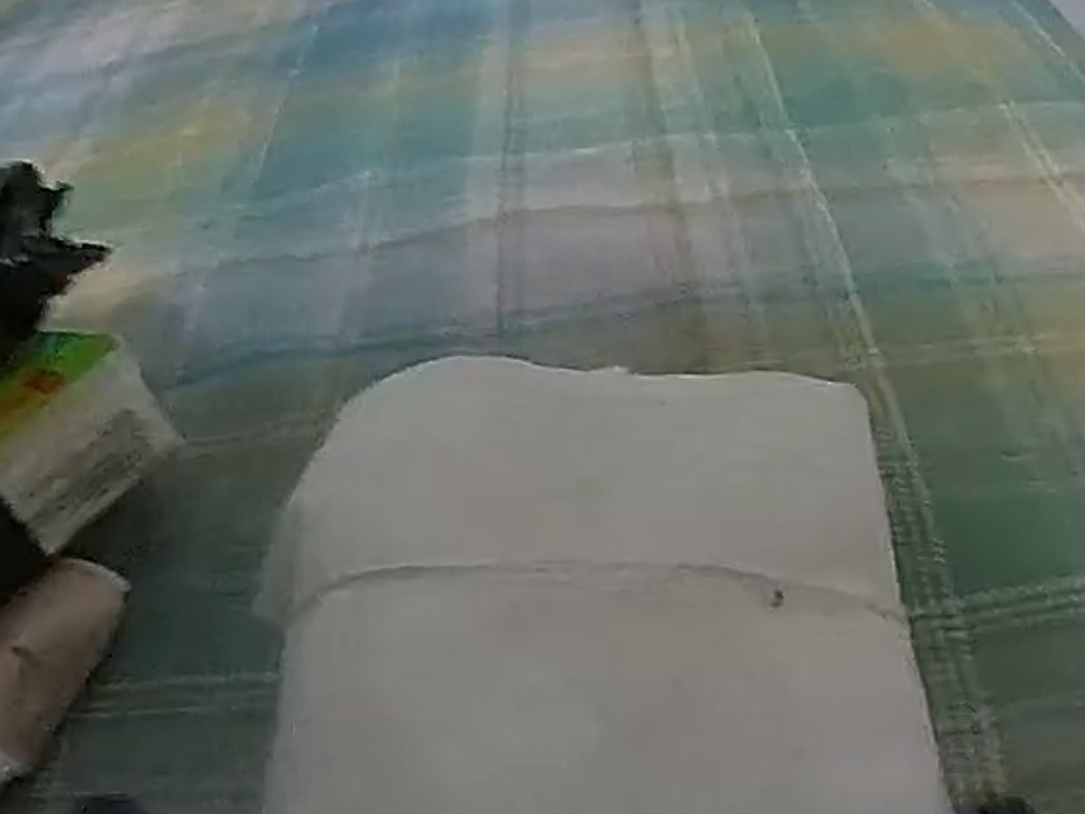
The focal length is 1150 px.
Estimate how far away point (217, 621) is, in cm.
16.0
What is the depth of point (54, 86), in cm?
33.2
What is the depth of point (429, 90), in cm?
26.9
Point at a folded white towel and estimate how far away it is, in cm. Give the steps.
Location: (608, 719)
Edges: (273, 732), (934, 732)
Apparent span = 934 - 273 = 661 px
Physical span ~ 6.8 cm
Distance from the camera = focal length * physical span / apparent span = 1150 * 6.8 / 661 = 11.8 cm
